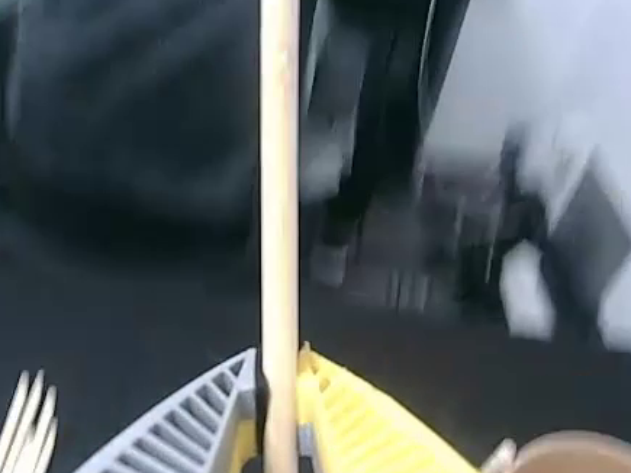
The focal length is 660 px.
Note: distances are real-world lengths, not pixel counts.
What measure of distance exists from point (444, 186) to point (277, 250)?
1709 mm

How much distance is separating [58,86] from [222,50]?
195 millimetres

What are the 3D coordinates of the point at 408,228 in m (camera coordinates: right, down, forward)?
(0.246, -0.021, 1.753)

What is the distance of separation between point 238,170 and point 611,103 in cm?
90.9

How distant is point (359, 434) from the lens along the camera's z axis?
4.10 inches

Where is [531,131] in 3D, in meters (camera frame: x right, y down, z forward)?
(0.551, -0.268, 1.705)

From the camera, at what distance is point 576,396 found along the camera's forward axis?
0.51m

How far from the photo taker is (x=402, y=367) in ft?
1.65

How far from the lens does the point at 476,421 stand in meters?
0.48

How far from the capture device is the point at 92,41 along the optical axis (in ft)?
2.32

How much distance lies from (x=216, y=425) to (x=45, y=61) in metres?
0.72

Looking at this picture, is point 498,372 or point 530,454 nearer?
point 530,454

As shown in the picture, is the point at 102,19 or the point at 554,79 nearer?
the point at 102,19

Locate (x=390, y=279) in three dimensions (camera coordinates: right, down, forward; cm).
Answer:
(19.0, 10.8, 166.1)

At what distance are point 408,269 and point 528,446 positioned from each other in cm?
122.7

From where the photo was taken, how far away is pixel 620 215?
1.31 m

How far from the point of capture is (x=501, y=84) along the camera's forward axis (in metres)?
1.67

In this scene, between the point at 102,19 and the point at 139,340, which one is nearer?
the point at 139,340

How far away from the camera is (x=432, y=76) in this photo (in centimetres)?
161.2

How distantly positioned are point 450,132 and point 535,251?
1.428ft

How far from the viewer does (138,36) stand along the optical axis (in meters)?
0.70

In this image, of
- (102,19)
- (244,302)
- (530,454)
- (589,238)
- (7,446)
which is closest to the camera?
(530,454)

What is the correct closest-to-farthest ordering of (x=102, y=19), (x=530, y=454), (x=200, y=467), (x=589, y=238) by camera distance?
(x=200, y=467) < (x=530, y=454) < (x=102, y=19) < (x=589, y=238)
